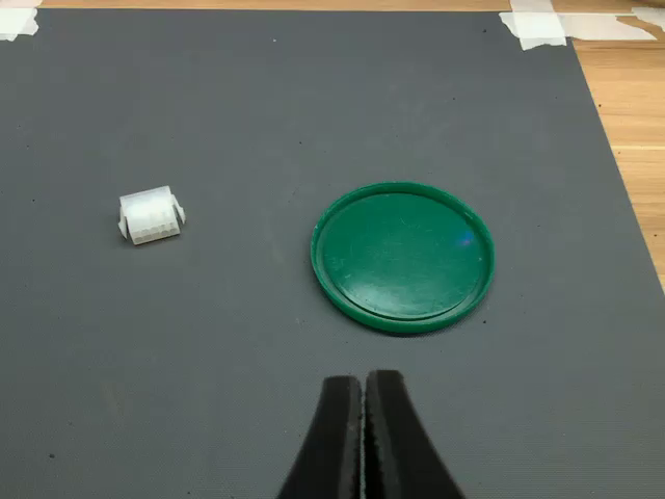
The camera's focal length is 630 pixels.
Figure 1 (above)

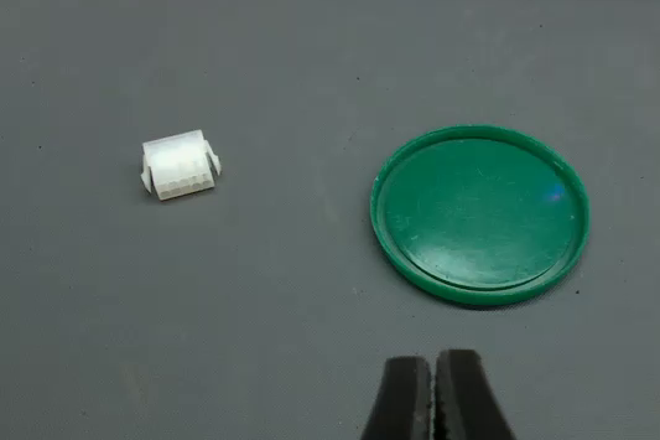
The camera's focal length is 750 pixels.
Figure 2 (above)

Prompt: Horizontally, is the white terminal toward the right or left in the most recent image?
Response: left

